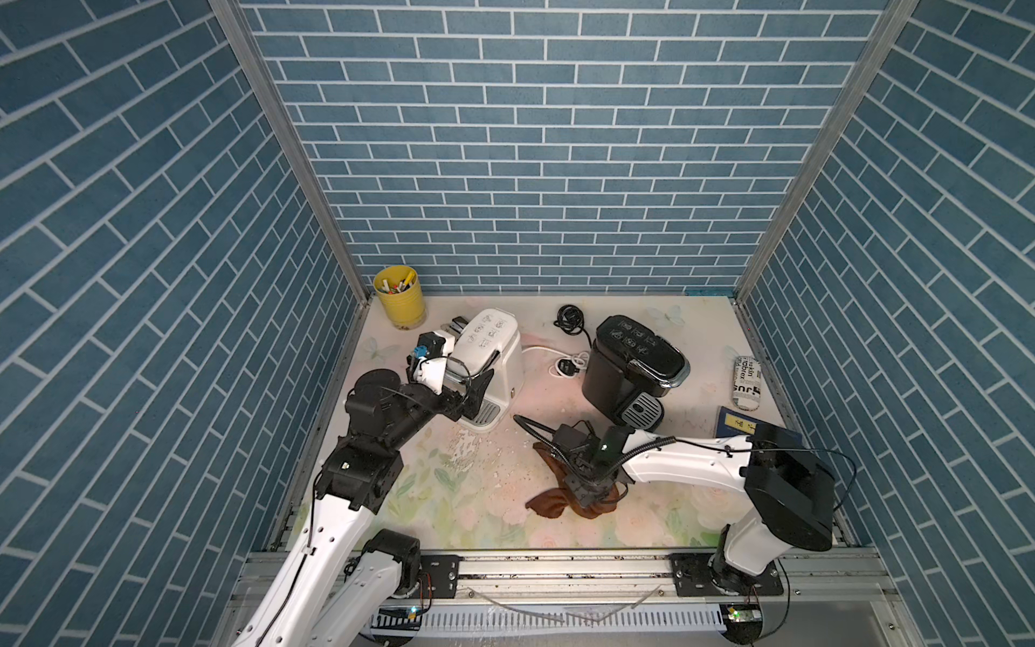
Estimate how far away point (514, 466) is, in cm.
89.3
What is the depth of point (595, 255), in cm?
115.8
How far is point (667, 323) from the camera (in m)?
1.173
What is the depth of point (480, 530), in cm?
80.9
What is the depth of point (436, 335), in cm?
58.4
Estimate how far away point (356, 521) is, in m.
0.468
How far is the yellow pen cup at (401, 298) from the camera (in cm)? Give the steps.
True span ≈ 18.4 cm
Edges: (392, 265), (410, 330)
Apparent span = √((410 − 392)² + (330 − 265)²) = 67 px
Focal length ≈ 400 px
Distance from the camera = focal length × true span ÷ apparent span = 400 × 18.4 ÷ 67 = 109.9 cm
